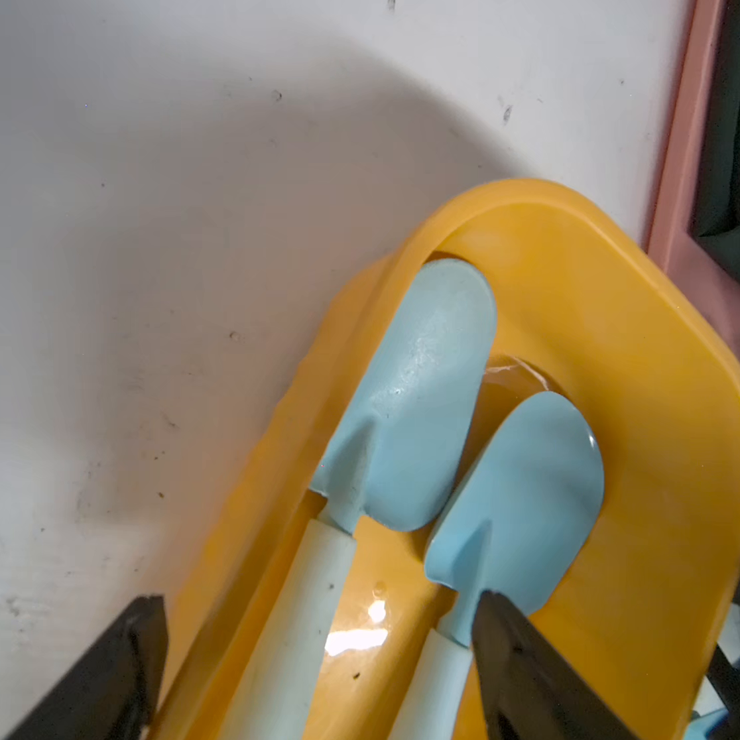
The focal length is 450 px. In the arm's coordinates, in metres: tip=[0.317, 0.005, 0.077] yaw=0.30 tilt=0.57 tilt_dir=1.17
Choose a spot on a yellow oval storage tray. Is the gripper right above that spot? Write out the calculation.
Yellow oval storage tray: pixel (601, 335)
Going straight down, the gripper lands at: (248, 507)
Error right in the image ~ 0.118 m
Error up in the image ~ 0.057 m
Image right, in the arm's axes = (cos(yaw), sin(yaw)) = (cos(0.30), sin(0.30)) = (0.955, 0.296)
Image up, in the arm's axes = (-sin(yaw), cos(yaw)) = (-0.296, 0.955)
Move = error right * image right + error up * image up = 0.118 * (0.955, 0.296) + 0.057 * (-0.296, 0.955) = (0.096, 0.089) m
Goal = tip + move = (0.317, 0.005) + (0.096, 0.089) = (0.413, 0.094) m
Distance to move = sqrt(0.096**2 + 0.089**2) = 0.131 m
Lined up (within 0.02 m)? 0.131 >= 0.02, so no
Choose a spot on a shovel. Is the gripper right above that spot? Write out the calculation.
Shovel: pixel (512, 528)
Going straight down, the gripper lands at: (248, 507)
Error right in the image ~ 0.099 m
Error up in the image ~ -0.014 m
Image right, in the arm's axes = (cos(yaw), sin(yaw)) = (cos(0.30), sin(0.30)) = (0.955, 0.296)
Image up, in the arm's axes = (-sin(yaw), cos(yaw)) = (-0.296, 0.955)
Move = error right * image right + error up * image up = 0.099 * (0.955, 0.296) + (-0.014) * (-0.296, 0.955) = (0.099, 0.016) m
Goal = tip + move = (0.317, 0.005) + (0.099, 0.016) = (0.416, 0.021) m
Distance to move = sqrt(0.099**2 + 0.016**2) = 0.100 m
Lined up (within 0.02 m)? 0.100 >= 0.02, so no
